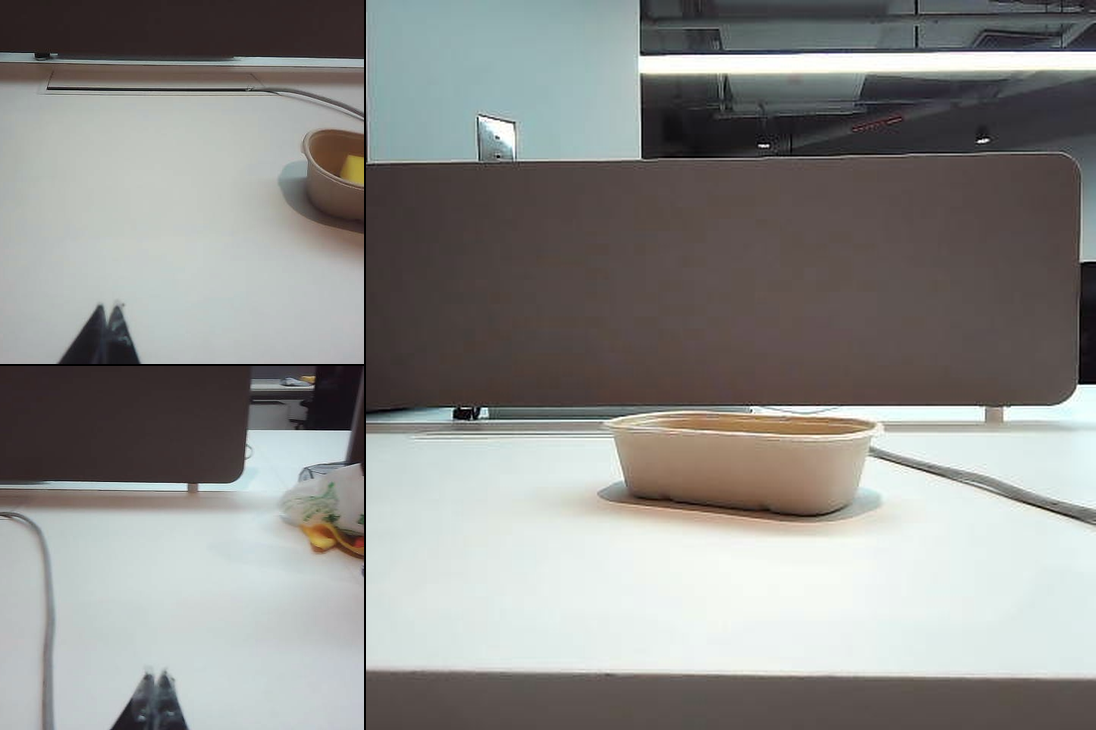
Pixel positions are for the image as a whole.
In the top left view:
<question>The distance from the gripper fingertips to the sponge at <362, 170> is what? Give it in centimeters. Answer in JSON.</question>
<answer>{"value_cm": 32.2}</answer>
